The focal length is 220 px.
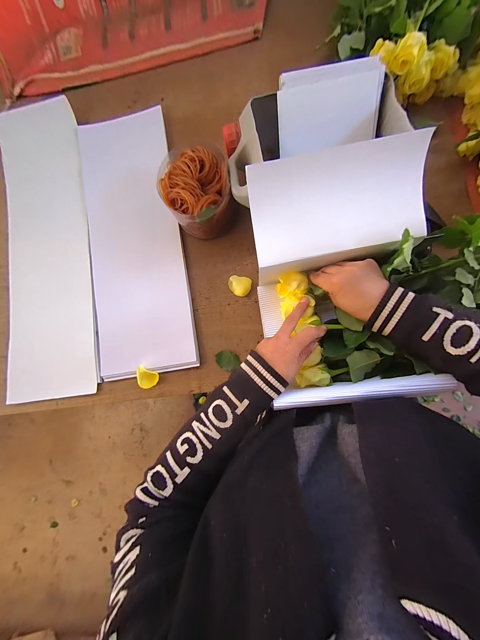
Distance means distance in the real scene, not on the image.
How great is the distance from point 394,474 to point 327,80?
0.532 metres

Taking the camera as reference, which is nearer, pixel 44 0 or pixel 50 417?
pixel 44 0

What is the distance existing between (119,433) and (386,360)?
61.32 inches

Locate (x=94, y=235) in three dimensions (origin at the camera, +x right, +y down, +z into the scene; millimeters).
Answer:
(-331, -191, 507)

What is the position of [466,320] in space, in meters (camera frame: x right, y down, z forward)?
(0.236, 0.001, 0.234)

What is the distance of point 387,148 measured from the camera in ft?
0.856

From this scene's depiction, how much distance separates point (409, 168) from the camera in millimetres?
268

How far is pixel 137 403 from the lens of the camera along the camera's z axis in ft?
4.414

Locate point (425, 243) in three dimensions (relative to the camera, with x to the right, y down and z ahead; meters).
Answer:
(0.348, -0.143, 0.420)

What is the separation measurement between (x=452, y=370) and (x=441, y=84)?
0.571m

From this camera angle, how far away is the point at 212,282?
48.0 cm

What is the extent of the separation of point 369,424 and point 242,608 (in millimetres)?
164

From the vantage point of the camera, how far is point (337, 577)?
15.4cm

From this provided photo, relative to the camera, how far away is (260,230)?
0.293 metres

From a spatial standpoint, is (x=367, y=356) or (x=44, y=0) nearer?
(x=367, y=356)

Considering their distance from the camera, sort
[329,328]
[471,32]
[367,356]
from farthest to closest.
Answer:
[471,32], [329,328], [367,356]

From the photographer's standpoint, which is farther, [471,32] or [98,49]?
[98,49]

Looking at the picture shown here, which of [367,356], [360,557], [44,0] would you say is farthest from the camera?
[44,0]

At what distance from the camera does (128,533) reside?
0.789ft

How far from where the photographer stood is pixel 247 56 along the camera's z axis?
519 mm

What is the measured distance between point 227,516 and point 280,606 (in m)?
0.074

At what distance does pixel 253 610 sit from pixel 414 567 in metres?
0.100

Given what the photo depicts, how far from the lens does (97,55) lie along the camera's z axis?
546mm
